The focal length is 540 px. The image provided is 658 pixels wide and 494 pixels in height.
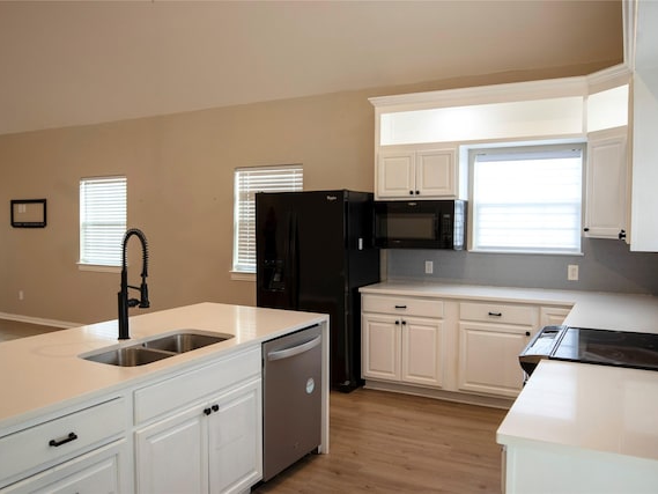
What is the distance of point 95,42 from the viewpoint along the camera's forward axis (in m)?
5.60

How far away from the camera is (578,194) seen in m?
4.29

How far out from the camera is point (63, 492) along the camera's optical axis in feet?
5.67

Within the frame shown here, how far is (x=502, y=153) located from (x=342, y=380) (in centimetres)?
231

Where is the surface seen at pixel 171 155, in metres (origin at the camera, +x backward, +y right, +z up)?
(-6.28, -1.84, 1.07)

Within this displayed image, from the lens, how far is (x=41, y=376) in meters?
1.90

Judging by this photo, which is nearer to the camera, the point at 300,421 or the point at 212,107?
the point at 300,421

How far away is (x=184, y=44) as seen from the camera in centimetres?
522

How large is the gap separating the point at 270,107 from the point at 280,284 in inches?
79.5

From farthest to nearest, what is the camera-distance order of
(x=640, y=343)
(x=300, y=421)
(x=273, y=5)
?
(x=273, y=5), (x=300, y=421), (x=640, y=343)

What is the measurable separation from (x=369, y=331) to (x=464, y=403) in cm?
93

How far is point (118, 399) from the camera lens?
1.92 m

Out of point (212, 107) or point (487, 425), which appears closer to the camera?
point (487, 425)

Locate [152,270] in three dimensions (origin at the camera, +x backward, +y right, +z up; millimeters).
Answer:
(-6463, -2129, -278)

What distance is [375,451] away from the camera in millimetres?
3340

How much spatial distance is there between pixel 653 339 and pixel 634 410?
115 centimetres

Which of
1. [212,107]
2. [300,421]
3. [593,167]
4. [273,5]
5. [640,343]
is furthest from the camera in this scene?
[212,107]

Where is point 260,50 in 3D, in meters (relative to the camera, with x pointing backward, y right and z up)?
(-5.00, -0.63, 1.83)

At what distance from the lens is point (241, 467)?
8.53 feet

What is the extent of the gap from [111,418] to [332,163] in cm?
376

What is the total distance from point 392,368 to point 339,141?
2.20 meters

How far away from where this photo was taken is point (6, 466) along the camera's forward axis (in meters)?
1.54

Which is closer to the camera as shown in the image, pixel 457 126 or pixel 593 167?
pixel 593 167
